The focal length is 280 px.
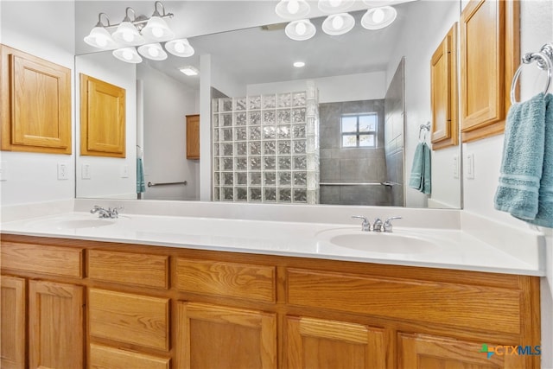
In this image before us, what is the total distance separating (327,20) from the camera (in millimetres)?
1537

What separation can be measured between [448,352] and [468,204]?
67cm

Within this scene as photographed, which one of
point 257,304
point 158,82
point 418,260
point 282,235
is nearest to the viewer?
point 418,260

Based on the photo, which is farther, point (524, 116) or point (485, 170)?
point (485, 170)

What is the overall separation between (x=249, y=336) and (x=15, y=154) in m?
1.79

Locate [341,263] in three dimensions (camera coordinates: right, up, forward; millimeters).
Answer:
(222, -267, 957)

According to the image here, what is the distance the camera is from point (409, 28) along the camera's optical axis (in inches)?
56.8

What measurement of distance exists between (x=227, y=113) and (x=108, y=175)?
1.07 metres

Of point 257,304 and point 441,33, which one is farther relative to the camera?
point 441,33

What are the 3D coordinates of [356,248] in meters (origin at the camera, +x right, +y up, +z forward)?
(0.37, -0.29, 1.30)

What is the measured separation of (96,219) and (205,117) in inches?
38.3

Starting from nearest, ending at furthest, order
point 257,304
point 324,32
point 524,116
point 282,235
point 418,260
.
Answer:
point 524,116 < point 418,260 < point 257,304 < point 282,235 < point 324,32

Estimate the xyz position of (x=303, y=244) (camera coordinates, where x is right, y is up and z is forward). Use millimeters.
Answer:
(106, -232, 1095)

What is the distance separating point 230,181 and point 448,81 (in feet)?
4.14

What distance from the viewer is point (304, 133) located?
1.59 m

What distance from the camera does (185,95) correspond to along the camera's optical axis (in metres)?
1.80

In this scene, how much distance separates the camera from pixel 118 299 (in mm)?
1220

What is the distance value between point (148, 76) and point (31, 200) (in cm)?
109

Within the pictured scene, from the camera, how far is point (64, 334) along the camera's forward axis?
132cm

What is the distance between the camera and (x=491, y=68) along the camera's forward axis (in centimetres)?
99

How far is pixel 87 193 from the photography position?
6.84ft

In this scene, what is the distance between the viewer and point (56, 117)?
6.32 feet
